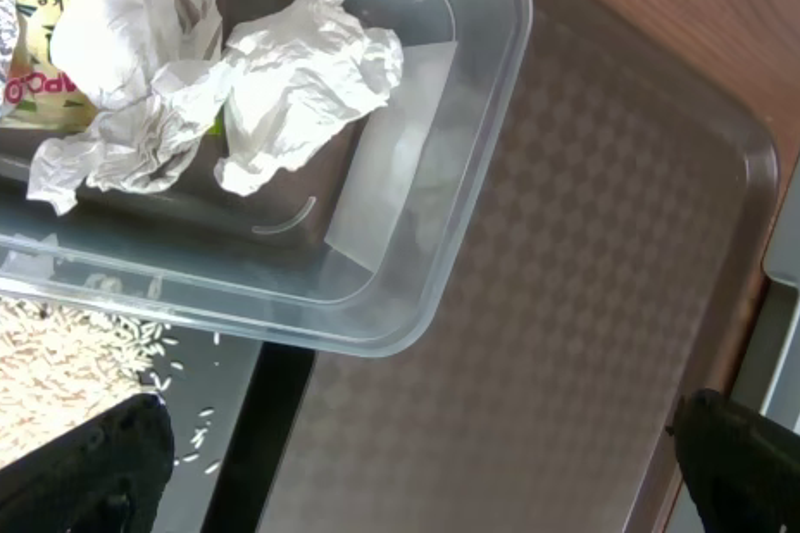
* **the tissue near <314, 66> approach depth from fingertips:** 11.8 cm
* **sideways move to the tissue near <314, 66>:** 3.4 cm to the left
